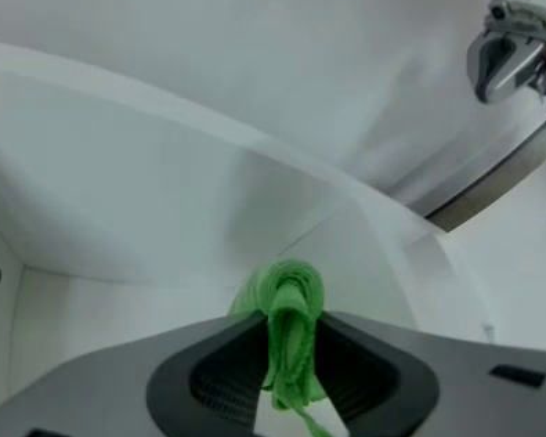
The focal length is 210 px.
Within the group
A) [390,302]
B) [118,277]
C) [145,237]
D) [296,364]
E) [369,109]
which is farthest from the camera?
[369,109]

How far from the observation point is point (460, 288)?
270mm

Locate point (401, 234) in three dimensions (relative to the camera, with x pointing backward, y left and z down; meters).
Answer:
(-0.306, -0.210, 0.028)

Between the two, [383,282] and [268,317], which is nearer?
[268,317]

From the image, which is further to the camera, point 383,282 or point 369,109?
point 369,109

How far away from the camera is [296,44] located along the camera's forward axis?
1.069ft

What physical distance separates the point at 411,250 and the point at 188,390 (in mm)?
407

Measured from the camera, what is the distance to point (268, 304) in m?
0.10

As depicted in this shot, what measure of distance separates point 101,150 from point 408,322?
0.714ft

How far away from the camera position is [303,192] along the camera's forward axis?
6.48 inches

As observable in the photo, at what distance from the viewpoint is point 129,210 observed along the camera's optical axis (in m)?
0.15

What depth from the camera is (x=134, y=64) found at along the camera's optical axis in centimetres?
29.8

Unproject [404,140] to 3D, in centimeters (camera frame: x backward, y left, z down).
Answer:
(-54.2, -40.0, -23.9)

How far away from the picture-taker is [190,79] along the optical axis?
35.1cm

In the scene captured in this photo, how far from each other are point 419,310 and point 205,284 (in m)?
0.25

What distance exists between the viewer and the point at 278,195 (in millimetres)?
164

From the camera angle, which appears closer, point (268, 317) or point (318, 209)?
point (268, 317)

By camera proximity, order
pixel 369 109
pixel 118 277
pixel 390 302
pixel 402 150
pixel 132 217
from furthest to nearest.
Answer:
pixel 402 150
pixel 369 109
pixel 118 277
pixel 132 217
pixel 390 302

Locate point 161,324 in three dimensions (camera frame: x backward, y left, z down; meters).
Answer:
(-0.236, 0.143, 0.134)

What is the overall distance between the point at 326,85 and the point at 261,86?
0.14 metres

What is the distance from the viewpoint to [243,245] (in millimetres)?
216

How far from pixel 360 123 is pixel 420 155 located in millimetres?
305

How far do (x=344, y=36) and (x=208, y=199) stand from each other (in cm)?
42.4
